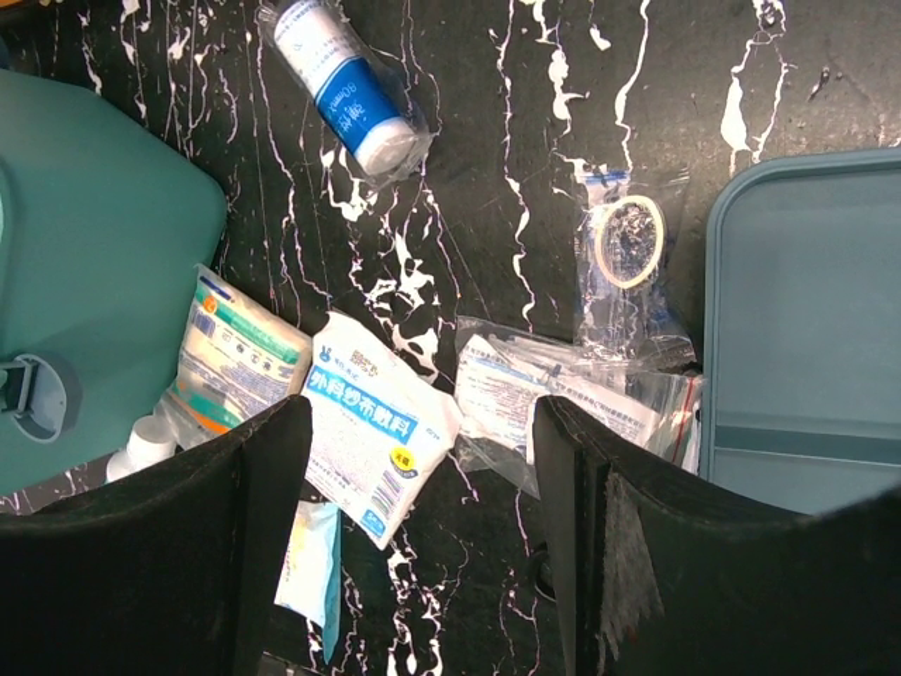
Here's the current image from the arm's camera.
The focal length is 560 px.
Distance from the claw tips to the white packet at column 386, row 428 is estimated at 139 mm.
